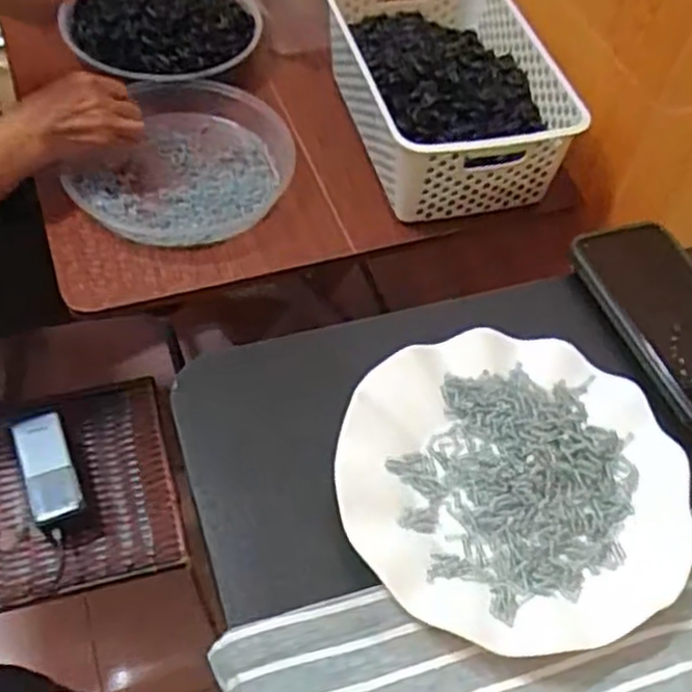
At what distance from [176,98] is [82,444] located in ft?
1.365

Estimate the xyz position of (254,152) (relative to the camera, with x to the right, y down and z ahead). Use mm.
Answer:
(-103, -217, 890)

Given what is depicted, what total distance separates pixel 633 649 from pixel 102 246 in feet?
2.065

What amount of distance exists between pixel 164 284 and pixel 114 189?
13.2 centimetres

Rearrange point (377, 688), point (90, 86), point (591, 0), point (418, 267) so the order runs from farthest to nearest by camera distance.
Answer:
point (591, 0)
point (418, 267)
point (90, 86)
point (377, 688)

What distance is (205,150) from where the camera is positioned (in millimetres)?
892

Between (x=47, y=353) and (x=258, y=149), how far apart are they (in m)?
0.591

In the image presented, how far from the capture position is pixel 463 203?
826 mm

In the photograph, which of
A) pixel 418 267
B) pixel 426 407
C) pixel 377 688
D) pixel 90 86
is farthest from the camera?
pixel 418 267

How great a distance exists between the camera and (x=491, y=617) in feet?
1.150

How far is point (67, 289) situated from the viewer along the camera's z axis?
0.767 metres

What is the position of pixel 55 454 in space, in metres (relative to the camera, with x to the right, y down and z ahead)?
(-0.315, 0.119, 0.838)

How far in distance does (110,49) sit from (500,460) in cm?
74.7

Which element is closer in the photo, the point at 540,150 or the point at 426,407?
the point at 426,407

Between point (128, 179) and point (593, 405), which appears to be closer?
point (593, 405)

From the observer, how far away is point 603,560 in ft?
1.230

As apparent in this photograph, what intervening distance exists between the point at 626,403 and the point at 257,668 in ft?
0.812

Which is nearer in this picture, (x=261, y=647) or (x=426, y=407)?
(x=261, y=647)

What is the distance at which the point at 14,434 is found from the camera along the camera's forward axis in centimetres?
86.1

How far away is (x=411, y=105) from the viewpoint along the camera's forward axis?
2.674 ft

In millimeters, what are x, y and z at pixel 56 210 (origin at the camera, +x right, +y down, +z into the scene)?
(-287, -133, 790)

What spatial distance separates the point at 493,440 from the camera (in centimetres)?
42.2

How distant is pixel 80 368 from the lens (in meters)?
1.286
